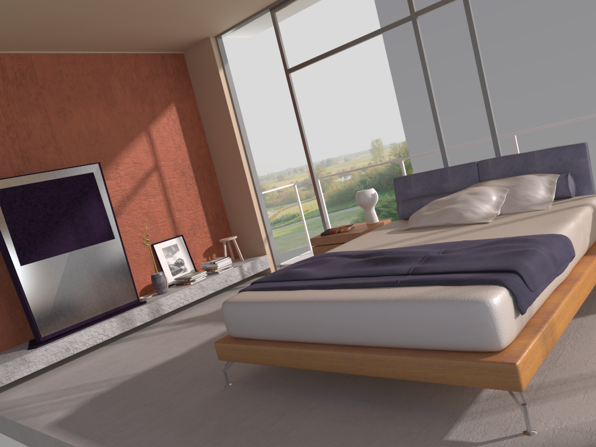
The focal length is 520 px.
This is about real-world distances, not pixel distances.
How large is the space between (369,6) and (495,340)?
24.3 m

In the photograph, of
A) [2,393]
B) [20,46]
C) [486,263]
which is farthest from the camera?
[20,46]

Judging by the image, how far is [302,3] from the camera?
6.16 meters

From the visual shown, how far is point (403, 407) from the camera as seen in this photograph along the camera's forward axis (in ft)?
8.40

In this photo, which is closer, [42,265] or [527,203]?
[527,203]

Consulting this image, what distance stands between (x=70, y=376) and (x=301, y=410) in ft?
8.77

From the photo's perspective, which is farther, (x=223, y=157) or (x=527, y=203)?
(x=223, y=157)

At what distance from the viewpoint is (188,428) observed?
2929 millimetres

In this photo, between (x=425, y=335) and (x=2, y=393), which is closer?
(x=425, y=335)

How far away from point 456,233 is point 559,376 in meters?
1.31

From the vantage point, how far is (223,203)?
714cm

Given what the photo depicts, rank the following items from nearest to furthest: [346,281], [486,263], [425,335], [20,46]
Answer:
1. [425,335]
2. [486,263]
3. [346,281]
4. [20,46]

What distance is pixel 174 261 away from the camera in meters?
6.40

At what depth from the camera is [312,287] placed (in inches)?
119

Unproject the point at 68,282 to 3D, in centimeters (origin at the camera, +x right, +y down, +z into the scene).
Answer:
(-223, 58, 503)

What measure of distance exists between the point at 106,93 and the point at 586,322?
5.39 meters

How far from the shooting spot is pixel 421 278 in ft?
8.42

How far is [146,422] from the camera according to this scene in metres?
3.16

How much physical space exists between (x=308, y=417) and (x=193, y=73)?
537 centimetres

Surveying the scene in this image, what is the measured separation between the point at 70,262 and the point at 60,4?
237cm

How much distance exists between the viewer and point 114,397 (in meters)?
3.72

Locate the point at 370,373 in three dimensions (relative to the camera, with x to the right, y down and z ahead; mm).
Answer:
(361, 749, 2568)

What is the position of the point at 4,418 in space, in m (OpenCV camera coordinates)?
(-2.23, 1.48, 3.91)
